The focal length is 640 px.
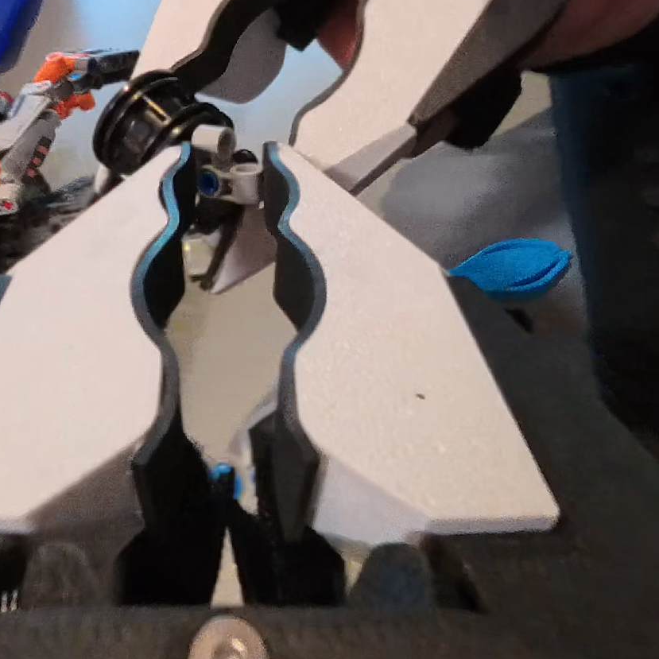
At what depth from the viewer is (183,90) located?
148 mm

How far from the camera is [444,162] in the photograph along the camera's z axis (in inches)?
12.31

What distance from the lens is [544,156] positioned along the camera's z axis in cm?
30.3

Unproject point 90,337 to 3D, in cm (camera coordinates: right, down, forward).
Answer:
(-3.2, 0.0, 8.1)

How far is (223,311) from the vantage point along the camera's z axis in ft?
0.942

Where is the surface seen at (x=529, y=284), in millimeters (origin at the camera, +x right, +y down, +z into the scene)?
(73, -21, 258)

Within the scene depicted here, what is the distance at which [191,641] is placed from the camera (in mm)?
55

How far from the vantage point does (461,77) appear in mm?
144

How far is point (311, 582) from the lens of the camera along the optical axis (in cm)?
22.1

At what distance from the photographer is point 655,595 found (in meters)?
0.067

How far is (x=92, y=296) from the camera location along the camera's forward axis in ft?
0.284
